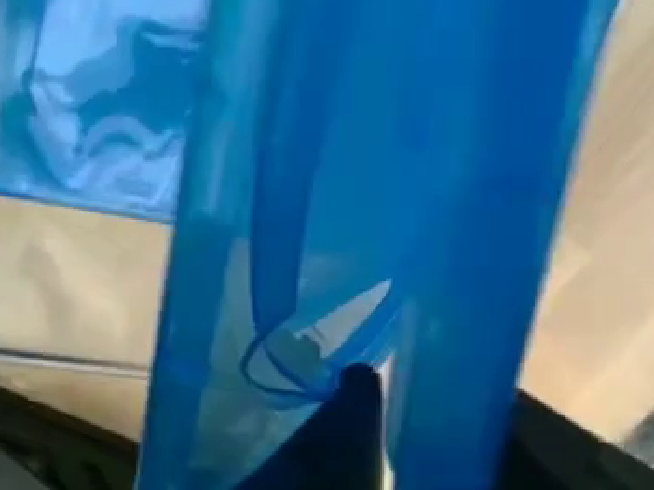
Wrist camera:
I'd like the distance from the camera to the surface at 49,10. about 0.201 m
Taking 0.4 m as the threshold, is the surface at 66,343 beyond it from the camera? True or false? false
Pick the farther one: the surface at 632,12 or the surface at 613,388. the surface at 613,388
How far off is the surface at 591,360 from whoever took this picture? about 0.285 m
